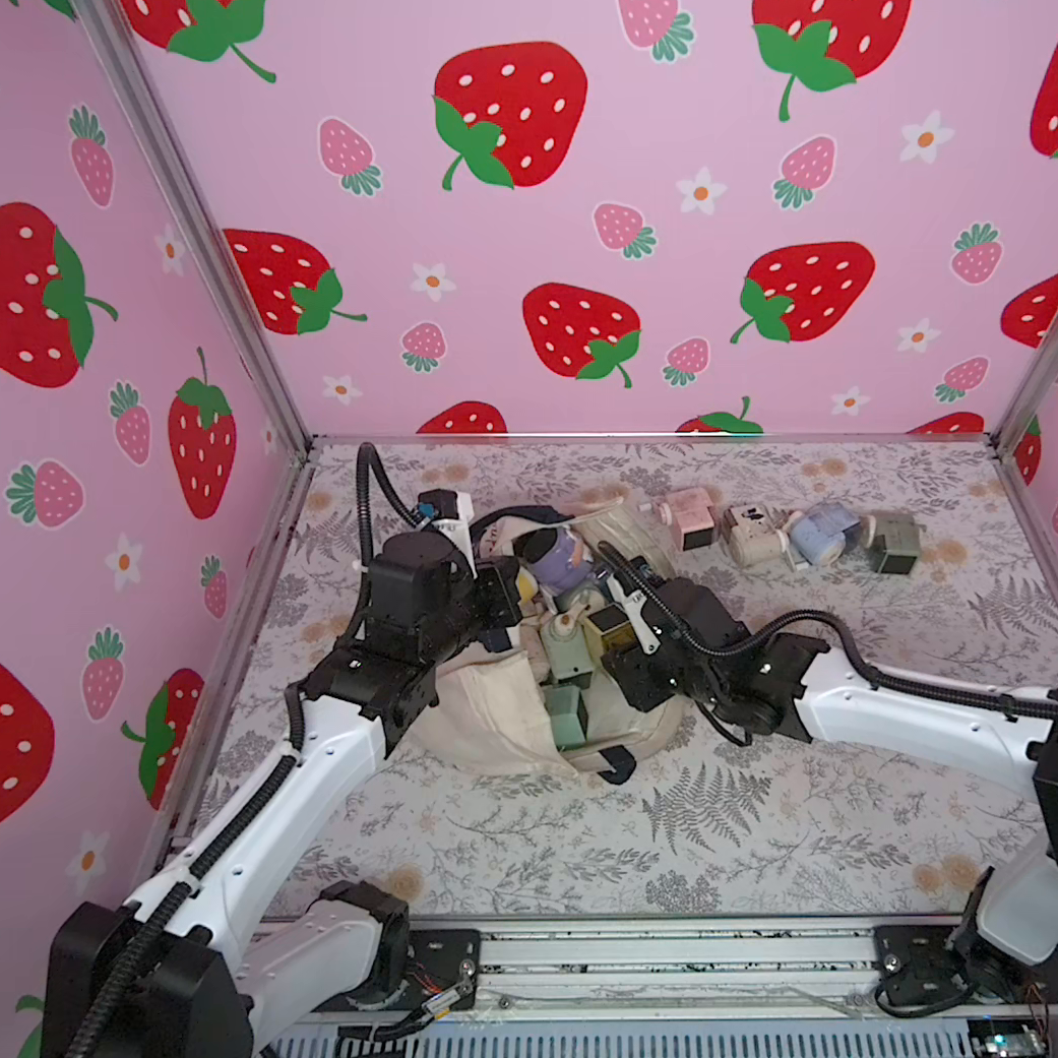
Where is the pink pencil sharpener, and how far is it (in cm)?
(691, 507), 107.6 cm
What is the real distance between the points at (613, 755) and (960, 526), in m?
0.66
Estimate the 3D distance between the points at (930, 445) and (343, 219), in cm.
96.4
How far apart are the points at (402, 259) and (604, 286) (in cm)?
28.2
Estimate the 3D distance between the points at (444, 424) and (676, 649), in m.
0.75
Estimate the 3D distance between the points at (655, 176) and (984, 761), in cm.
76.8
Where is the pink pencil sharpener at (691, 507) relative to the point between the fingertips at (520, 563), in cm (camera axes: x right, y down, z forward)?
21.5, -6.3, 26.0
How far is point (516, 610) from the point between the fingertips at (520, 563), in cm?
10.8
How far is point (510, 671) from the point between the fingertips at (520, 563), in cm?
12.4
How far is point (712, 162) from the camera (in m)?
0.93
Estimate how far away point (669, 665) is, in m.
0.72
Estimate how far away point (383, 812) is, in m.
0.86
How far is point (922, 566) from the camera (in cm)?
107.3
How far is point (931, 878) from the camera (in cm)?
81.3
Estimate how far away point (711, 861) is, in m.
0.82
